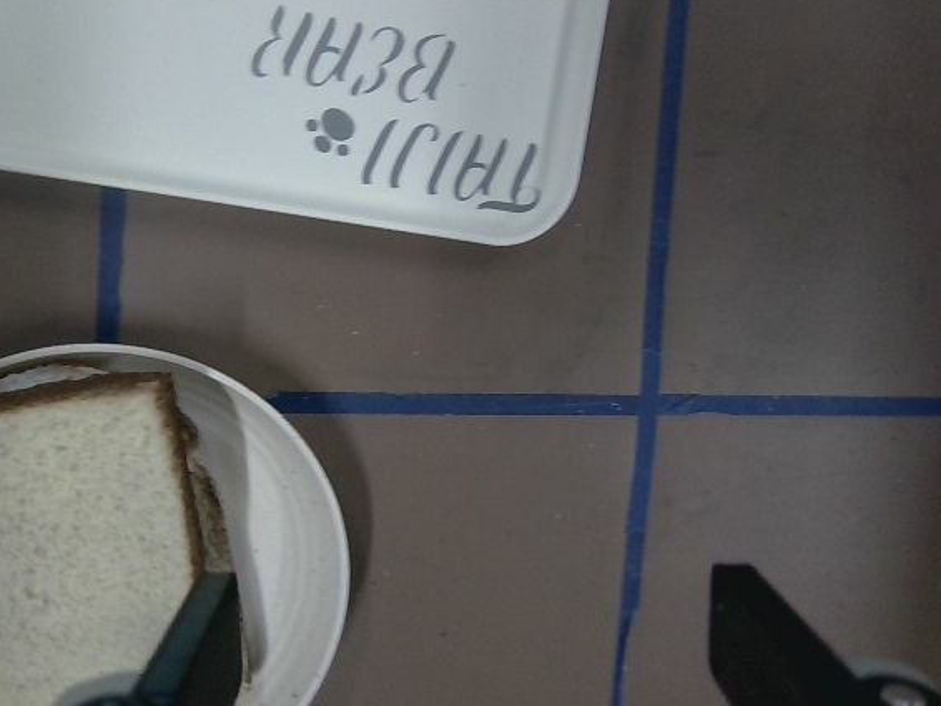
> The bread at (37,505) is on the left or the right of the end effector? Use a full sentence.
Compared with the jaws, the bread at (37,505) is off to the left.
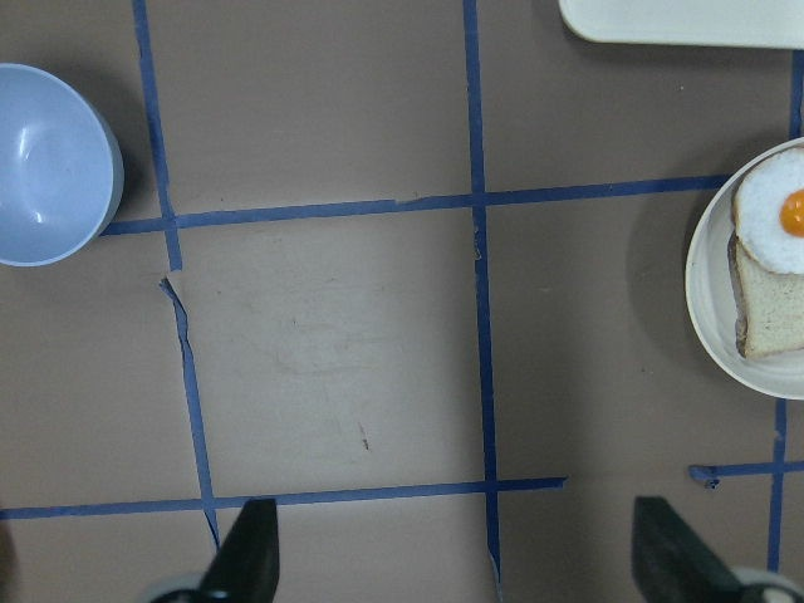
> The bread is on the left or the right of the end effector? Use a full sentence.
Compared with the jaws, the bread is off to the right.
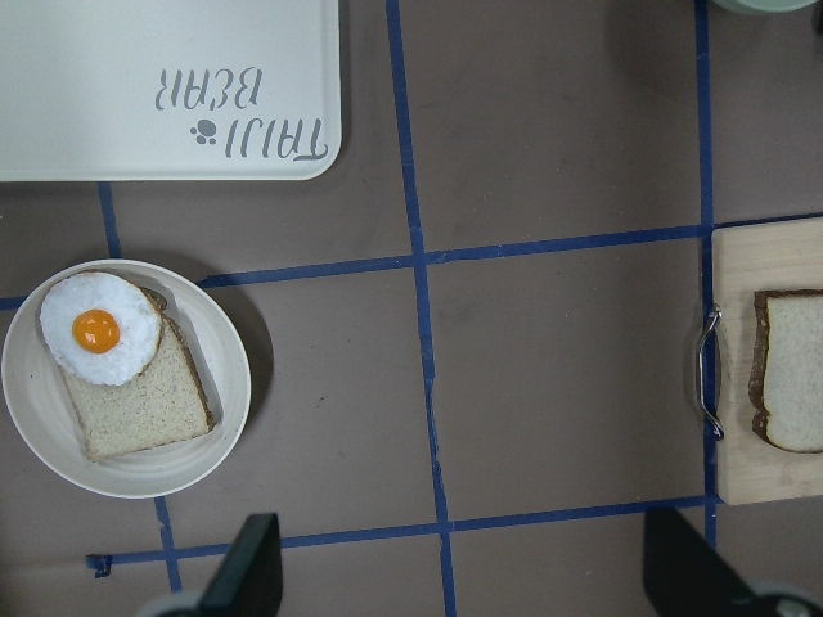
> The bread at (787,366) is on the left or the right of the end effector? Use a full sentence.
Compared with the jaws, the bread at (787,366) is off to the right.
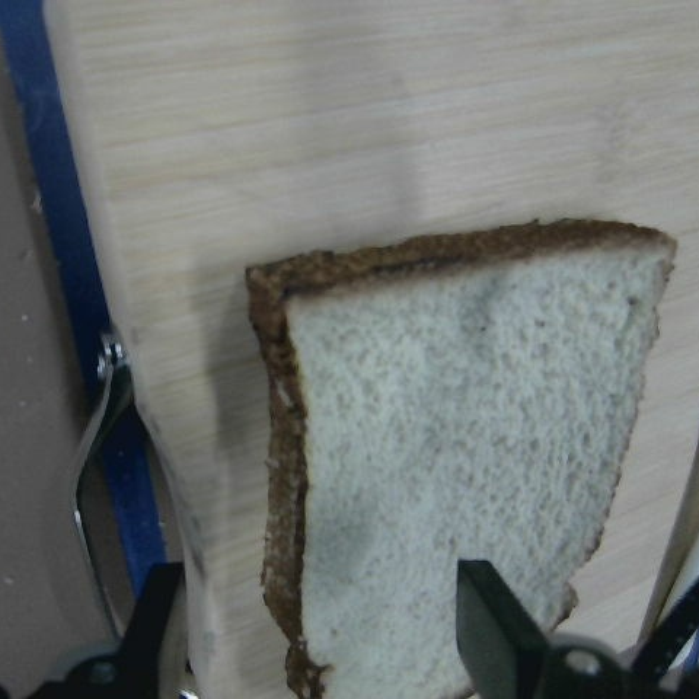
> The bread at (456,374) is on the left or the right of the end effector? Use a full sentence.
Compared with the jaws, the bread is off to the right.
